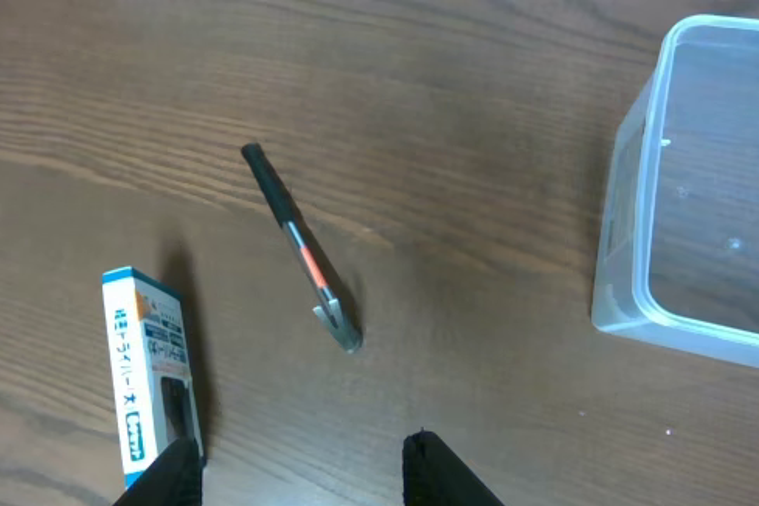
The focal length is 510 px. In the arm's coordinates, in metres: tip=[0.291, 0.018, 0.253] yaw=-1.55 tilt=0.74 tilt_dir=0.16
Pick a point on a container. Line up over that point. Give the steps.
Container: pixel (705, 264)
Going straight down, the gripper lands at: (362, 434)
Offset right in the image ≈ 0.239 m
Offset up in the image ≈ 0.116 m
Image right, in the arm's axes = (cos(yaw), sin(yaw)) = (cos(-1.55), sin(-1.55)) = (0.021, -1.000)
Image up, in the arm's axes = (-sin(yaw), cos(yaw)) = (1.000, 0.021)
Move = offset right · image right + offset up · image up = 0.239 · (0.021, -1.000) + 0.116 · (1.000, 0.021) = (0.121, -0.237) m
Goal = tip + move = (0.291, 0.018) + (0.121, -0.237) = (0.412, -0.219) m
Length of the move = √(0.121² + (-0.237)²) = 0.266 m
Lined up to begin with (within 0.02 m)? 0.266 ≥ 0.02, so no
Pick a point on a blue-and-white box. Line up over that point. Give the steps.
Blue-and-white box: pixel (142, 304)
Going straight down, the gripper lands at: (362, 434)
Offset right in the image ≈ -0.136 m
Offset up in the image ≈ 0.077 m
Image right, in the arm's axes = (cos(yaw), sin(yaw)) = (cos(-1.55), sin(-1.55)) = (0.021, -1.000)
Image up, in the arm's axes = (-sin(yaw), cos(yaw)) = (1.000, 0.021)
Move = offset right · image right + offset up · image up = -0.136 · (0.021, -1.000) + 0.077 · (1.000, 0.021) = (0.074, 0.138) m
Goal = tip + move = (0.291, 0.018) + (0.074, 0.138) = (0.365, 0.156) m
Length of the move = √(0.074² + 0.138²) = 0.157 m
Lined up to begin with (within 0.02 m)? 0.157 ≥ 0.02, so no
